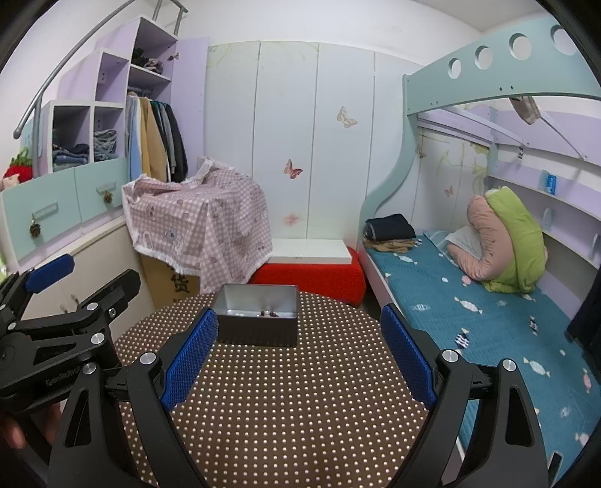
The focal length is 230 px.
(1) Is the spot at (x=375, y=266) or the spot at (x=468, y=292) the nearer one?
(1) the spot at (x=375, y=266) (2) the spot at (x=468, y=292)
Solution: (2) the spot at (x=468, y=292)
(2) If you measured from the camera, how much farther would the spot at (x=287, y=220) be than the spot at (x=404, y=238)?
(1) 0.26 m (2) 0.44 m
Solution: (1) 0.26 m
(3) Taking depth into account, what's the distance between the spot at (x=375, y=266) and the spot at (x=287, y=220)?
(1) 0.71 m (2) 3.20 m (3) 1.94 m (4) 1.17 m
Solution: (1) 0.71 m
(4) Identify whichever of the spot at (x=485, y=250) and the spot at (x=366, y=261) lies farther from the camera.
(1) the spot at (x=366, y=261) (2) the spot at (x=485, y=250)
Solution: (1) the spot at (x=366, y=261)
